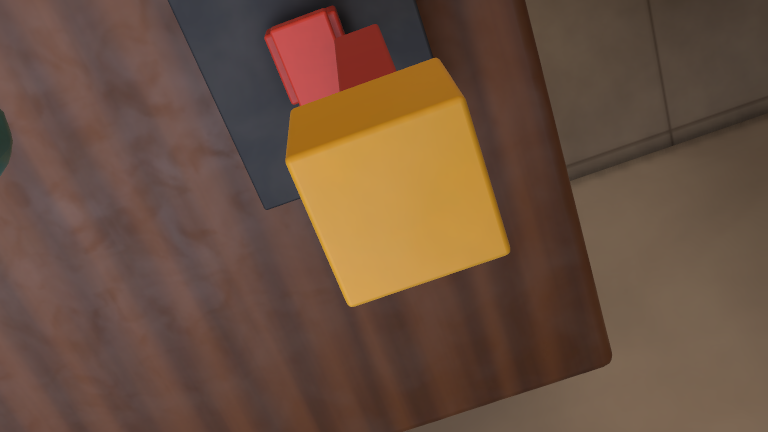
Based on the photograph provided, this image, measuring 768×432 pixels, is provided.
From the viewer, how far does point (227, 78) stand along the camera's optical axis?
1.487 feet

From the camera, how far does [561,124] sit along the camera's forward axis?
1.379 m

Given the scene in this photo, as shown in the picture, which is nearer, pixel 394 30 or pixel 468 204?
pixel 468 204

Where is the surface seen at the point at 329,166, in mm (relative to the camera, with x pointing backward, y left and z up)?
(-210, 16, 14)

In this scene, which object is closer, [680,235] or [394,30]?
[394,30]

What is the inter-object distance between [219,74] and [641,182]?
1052mm

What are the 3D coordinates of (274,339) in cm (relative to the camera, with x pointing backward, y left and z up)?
(-61.5, 9.3, -10.5)

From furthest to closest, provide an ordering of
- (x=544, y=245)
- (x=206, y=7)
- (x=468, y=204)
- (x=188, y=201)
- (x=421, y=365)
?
(x=421, y=365) → (x=544, y=245) → (x=188, y=201) → (x=206, y=7) → (x=468, y=204)

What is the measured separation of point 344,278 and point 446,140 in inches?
2.12

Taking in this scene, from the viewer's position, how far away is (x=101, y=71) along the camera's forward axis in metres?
0.508

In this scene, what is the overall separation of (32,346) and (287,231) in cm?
23.5

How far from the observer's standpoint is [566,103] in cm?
136.1

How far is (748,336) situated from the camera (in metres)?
0.921

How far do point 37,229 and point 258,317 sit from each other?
0.601 ft

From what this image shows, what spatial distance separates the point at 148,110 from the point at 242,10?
0.129m

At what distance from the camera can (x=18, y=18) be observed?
0.488 meters

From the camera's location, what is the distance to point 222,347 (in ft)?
2.015

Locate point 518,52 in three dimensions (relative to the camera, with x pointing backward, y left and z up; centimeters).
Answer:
(-52.7, -9.8, 11.9)

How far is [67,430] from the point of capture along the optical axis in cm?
63.8

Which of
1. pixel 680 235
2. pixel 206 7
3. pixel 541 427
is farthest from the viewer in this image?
pixel 680 235

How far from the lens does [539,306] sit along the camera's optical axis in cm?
62.3

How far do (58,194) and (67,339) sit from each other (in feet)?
0.429

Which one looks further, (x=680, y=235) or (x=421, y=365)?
(x=680, y=235)
